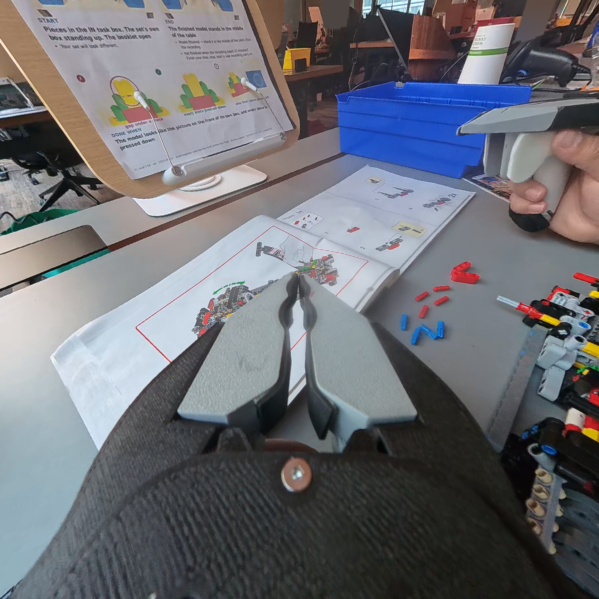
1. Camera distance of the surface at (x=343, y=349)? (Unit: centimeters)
8.4 centimeters
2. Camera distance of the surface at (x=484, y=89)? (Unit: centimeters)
48.6 centimeters
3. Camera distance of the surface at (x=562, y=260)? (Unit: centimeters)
27.1 centimeters
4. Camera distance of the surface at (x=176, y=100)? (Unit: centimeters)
32.1 centimeters
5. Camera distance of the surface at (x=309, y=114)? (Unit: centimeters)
365.1 centimeters
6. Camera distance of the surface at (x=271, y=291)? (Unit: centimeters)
11.3 centimeters
